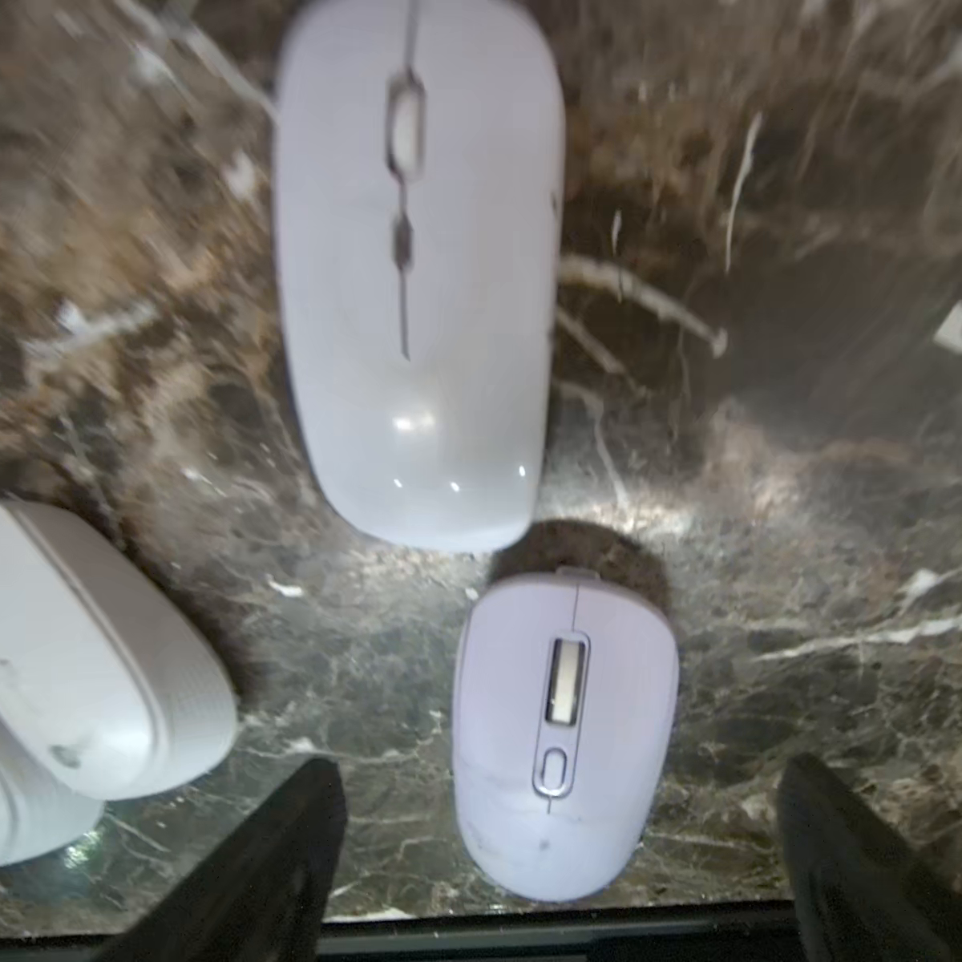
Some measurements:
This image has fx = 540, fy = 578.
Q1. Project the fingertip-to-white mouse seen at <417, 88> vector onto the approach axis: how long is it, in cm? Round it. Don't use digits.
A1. Five centimetres.

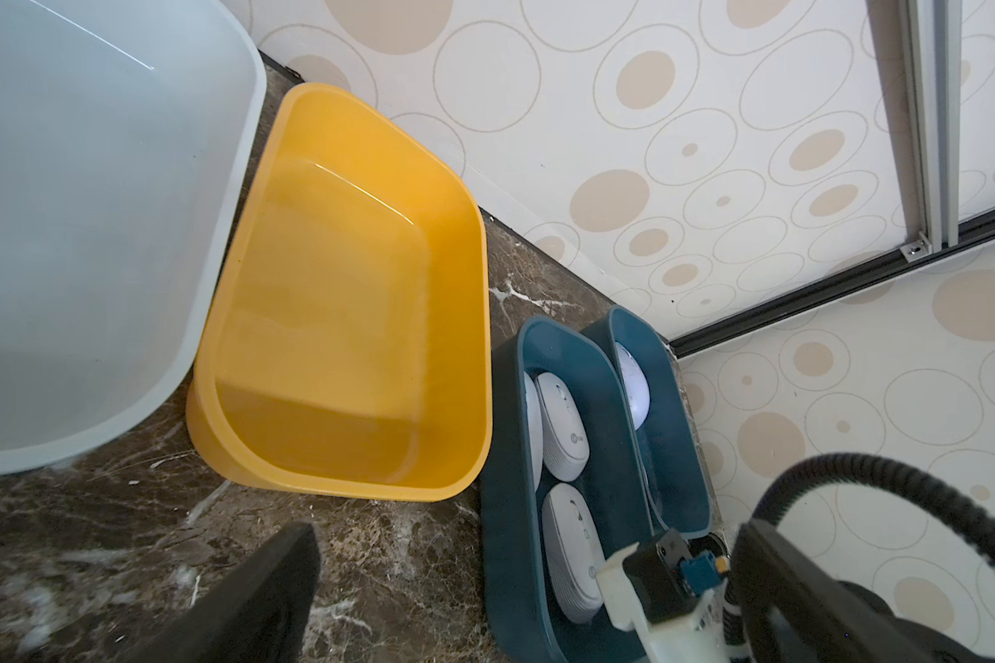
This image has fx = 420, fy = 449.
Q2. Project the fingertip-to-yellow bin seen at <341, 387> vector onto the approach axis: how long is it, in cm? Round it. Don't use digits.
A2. Sixteen centimetres.

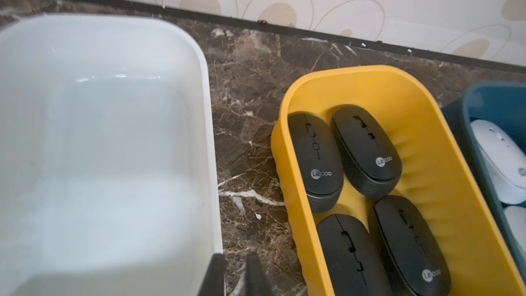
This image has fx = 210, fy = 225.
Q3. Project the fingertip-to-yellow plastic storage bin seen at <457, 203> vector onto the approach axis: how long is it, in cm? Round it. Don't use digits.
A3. Nine centimetres.

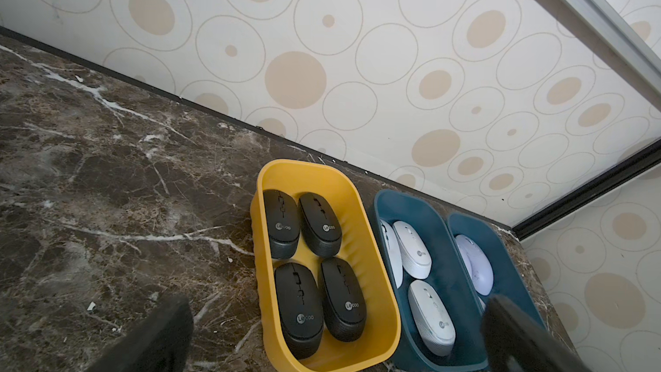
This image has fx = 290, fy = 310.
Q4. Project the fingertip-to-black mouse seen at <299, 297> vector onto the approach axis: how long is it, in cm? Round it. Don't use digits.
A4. Seventeen centimetres.

